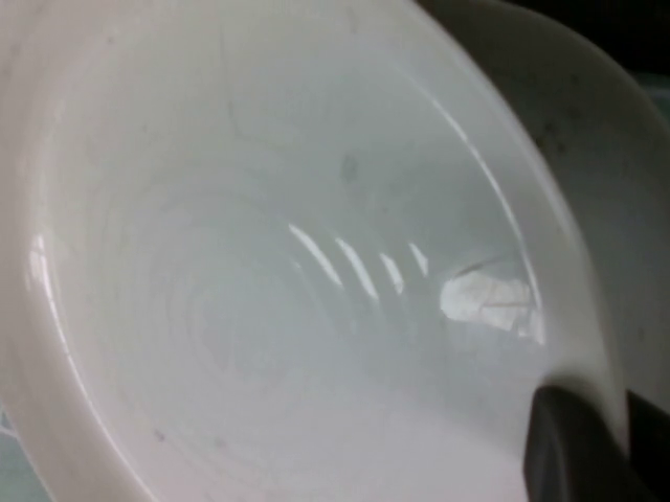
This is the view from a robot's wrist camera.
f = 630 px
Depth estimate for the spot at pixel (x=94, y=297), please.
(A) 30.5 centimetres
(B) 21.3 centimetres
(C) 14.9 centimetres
(B)
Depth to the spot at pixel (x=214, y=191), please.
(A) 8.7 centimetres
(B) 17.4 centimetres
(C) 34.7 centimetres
(B)
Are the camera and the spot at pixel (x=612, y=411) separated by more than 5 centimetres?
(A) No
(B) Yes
(B)
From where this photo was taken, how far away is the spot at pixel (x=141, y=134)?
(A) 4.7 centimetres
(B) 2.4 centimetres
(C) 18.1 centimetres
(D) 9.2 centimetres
(C)
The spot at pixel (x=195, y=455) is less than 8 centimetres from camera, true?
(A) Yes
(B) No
(B)
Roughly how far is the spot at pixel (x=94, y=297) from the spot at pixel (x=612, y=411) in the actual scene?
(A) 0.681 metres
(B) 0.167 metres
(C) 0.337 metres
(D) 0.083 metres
(B)
